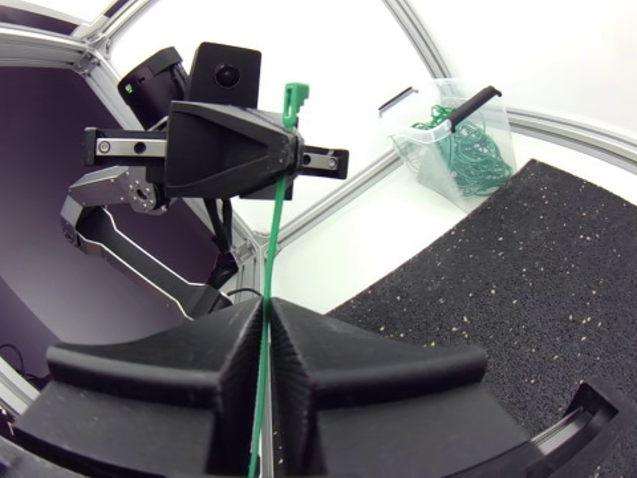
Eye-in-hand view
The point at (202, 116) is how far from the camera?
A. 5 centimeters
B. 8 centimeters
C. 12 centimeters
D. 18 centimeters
C

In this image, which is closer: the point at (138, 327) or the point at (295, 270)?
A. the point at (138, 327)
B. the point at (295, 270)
B

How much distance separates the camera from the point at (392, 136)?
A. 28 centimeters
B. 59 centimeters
B

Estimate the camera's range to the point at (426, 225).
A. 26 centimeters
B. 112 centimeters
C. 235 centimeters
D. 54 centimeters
D

